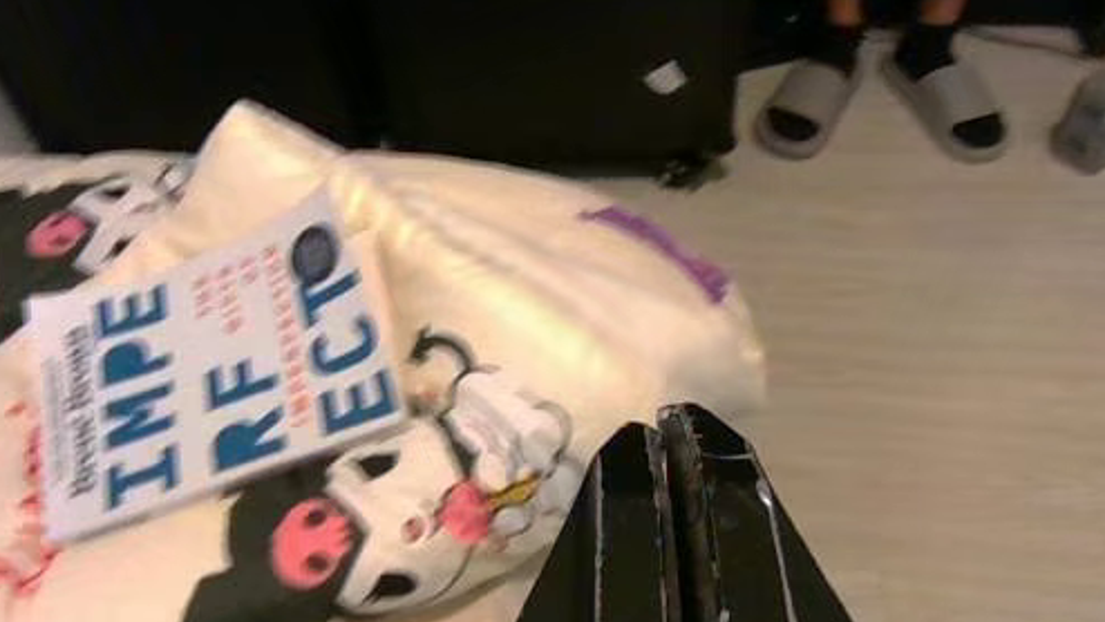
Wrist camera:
Query: Does the white book come after or before the image centre in a left-to-right scan?
Result: before
Query: To lose sight of the white book as quickly as possible by panning, which way should the camera go, right or left?
Result: right
